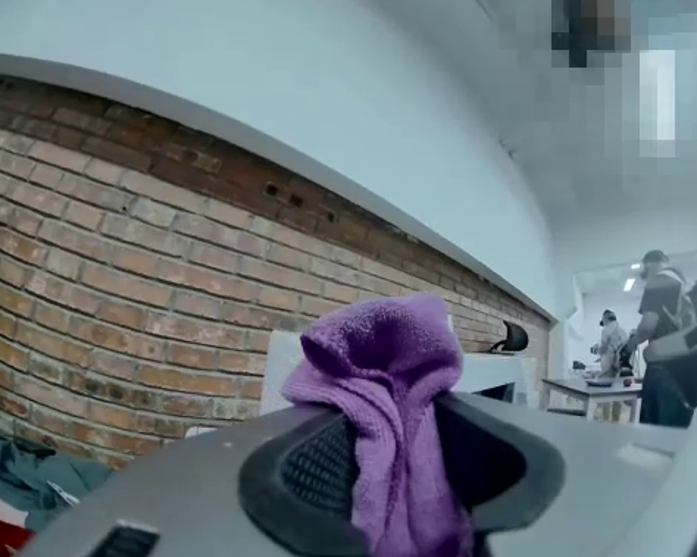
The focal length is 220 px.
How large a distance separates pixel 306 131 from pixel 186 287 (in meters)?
0.49

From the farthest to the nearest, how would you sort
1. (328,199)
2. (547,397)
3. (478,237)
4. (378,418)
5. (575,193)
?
(575,193) → (547,397) → (478,237) → (328,199) → (378,418)

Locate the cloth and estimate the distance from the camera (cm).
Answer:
(385, 378), 9.5 cm

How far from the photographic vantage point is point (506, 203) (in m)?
1.28

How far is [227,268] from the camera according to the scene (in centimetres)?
54.4

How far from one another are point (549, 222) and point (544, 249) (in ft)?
2.73

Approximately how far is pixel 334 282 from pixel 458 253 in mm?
573

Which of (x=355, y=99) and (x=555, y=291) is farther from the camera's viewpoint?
(x=555, y=291)

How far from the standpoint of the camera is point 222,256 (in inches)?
21.32

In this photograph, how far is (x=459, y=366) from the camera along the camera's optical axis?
9.5 centimetres

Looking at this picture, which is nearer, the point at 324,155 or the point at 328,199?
the point at 324,155

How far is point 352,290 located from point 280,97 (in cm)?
59.9

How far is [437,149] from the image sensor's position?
2.852 ft

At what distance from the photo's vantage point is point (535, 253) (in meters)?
1.56

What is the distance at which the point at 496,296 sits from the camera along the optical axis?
126.3cm

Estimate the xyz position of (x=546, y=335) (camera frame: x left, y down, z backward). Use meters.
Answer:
(-2.292, 0.689, -1.937)

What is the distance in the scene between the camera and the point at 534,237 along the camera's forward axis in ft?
5.25

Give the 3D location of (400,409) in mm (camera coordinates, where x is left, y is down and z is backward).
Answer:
(-22, 61, -92)
